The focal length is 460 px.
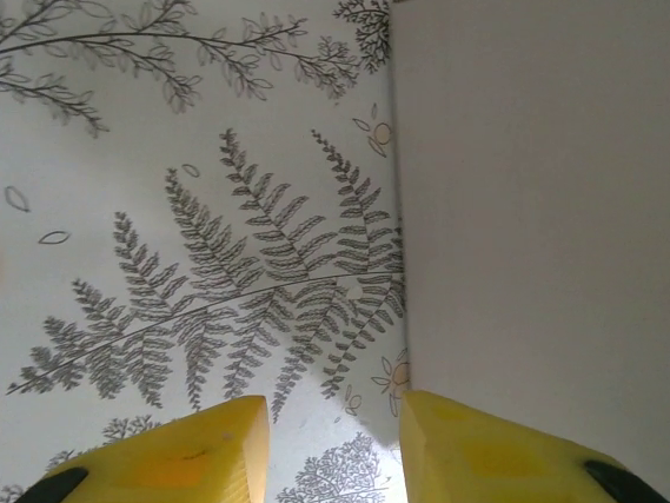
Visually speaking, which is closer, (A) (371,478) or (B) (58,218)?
(B) (58,218)

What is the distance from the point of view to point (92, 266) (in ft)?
0.398

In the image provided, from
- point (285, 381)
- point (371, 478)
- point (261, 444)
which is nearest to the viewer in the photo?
point (261, 444)

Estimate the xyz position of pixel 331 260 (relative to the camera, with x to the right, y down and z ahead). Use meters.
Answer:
(-0.001, 0.003, 0.162)

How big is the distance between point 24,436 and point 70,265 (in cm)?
4.9

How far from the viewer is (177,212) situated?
0.130 m

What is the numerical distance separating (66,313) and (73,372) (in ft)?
0.058

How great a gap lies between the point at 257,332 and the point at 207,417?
0.239ft

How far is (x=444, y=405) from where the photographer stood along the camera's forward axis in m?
0.084

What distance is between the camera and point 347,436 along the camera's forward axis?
0.616 ft

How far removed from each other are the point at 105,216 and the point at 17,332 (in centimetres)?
3.7

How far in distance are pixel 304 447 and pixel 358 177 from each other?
10.4 cm

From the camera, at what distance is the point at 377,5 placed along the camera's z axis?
0.485 ft

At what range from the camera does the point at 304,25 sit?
136mm

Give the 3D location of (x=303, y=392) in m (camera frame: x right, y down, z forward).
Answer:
(-0.012, 0.052, 0.170)

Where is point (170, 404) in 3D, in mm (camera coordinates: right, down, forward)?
(-52, 48, 143)

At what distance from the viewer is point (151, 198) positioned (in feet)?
0.410

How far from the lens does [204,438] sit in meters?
0.072

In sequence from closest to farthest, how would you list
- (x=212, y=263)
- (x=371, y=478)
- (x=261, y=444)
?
(x=261, y=444)
(x=212, y=263)
(x=371, y=478)

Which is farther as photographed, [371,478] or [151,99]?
[371,478]

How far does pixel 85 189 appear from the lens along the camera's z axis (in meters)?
0.116

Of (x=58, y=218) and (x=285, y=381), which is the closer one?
(x=58, y=218)

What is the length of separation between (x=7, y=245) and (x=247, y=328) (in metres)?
0.071
